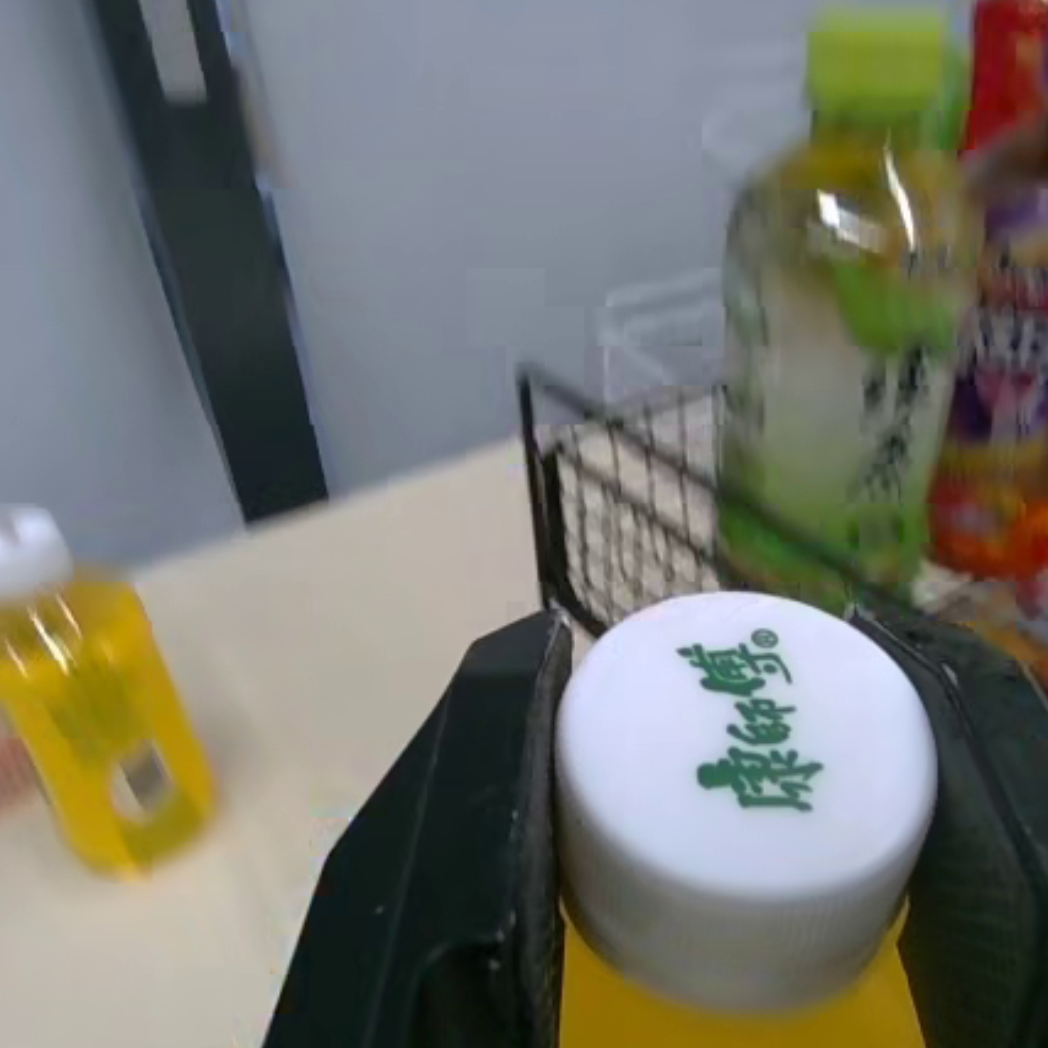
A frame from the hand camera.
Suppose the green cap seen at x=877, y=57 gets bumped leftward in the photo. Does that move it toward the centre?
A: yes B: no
A

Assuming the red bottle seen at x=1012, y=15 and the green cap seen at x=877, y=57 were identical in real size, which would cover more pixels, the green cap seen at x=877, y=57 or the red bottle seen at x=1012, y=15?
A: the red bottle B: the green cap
B

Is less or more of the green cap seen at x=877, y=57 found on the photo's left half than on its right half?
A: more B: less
B

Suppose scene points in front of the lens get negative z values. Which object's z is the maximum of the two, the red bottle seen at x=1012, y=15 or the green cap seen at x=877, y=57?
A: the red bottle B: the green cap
B

